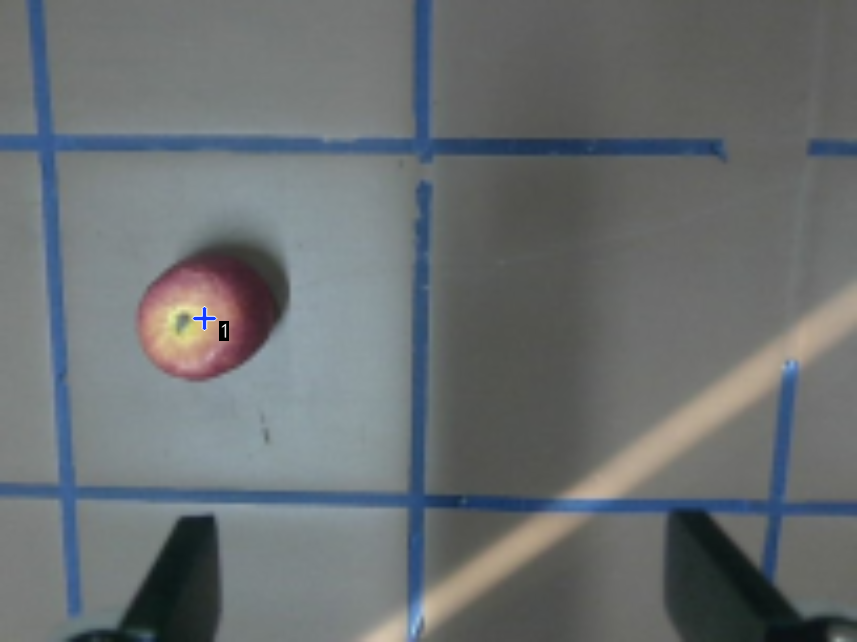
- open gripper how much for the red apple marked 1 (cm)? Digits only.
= 8.1
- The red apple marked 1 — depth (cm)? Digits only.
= 42.2
